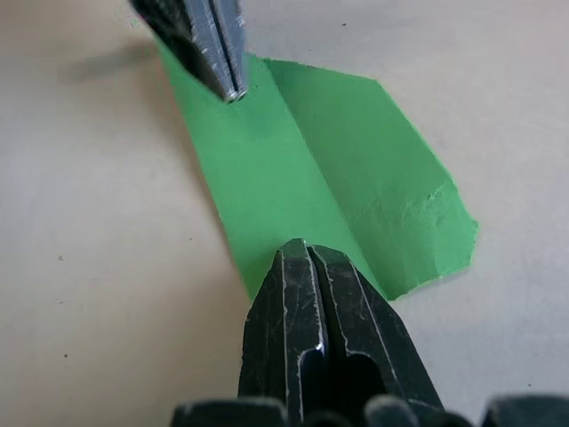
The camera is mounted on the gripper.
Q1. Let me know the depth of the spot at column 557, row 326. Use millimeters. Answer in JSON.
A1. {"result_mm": 97}

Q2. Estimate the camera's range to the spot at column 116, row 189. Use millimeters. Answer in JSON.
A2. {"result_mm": 119}

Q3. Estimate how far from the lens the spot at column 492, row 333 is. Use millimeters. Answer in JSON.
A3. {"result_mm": 96}

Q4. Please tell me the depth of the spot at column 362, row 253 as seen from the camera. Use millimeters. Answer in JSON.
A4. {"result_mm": 109}

